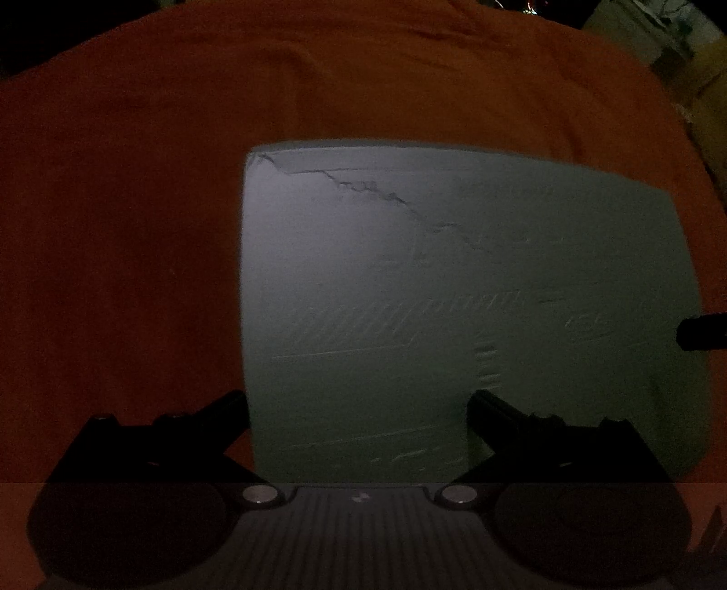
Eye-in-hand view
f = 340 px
Now find how far the spot at (77, 271) is from the spot at (108, 230). (Unit: cm) No need to be exact. Just the number.
Answer:
6
The spot at (558, 102) or the spot at (108, 230), which one's closer?
Answer:
spot at (108, 230)
distance from camera to the spot at (504, 42)? (Unit: cm) No need to be exact. Just the number.
Answer:
41
Give me the depth of the spot at (77, 271). (Unit: cm) No need to be exact. Just the number.
Answer:
27
Estimate the camera's range to the spot at (114, 227). (Unit: cm) No need to be exact. Just the number.
Answer:
29
